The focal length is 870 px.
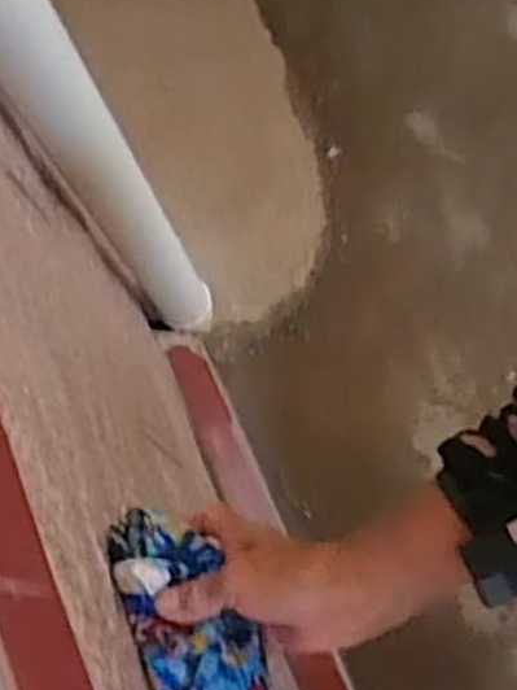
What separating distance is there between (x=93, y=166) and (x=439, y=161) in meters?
0.710

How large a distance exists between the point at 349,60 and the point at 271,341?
100.7cm

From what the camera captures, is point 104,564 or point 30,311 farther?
point 30,311

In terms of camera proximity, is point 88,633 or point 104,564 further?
point 104,564

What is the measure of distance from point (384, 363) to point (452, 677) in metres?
0.537

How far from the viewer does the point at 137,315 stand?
130.6cm

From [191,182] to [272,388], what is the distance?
36.2 cm

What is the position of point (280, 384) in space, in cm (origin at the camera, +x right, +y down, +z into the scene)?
(4.2, 6.7, 145.0)

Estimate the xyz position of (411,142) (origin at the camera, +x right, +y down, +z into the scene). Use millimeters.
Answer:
(267, -347, 1497)

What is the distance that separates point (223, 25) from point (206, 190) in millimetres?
593

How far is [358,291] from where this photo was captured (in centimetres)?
147.4

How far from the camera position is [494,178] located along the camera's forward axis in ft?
4.895

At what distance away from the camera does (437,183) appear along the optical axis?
1.494 metres

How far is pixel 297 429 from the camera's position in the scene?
1.444 m

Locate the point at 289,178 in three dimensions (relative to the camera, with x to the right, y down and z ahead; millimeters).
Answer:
(60, -284, 1524)

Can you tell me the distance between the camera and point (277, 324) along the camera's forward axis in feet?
4.776

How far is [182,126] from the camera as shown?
1932 mm

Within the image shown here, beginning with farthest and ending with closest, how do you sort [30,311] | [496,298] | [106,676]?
[496,298] → [30,311] → [106,676]

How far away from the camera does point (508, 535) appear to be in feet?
1.325

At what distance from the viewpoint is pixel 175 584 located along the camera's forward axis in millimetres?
493

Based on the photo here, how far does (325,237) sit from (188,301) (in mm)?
288

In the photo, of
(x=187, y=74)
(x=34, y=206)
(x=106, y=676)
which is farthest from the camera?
(x=187, y=74)

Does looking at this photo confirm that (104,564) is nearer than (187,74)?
Yes
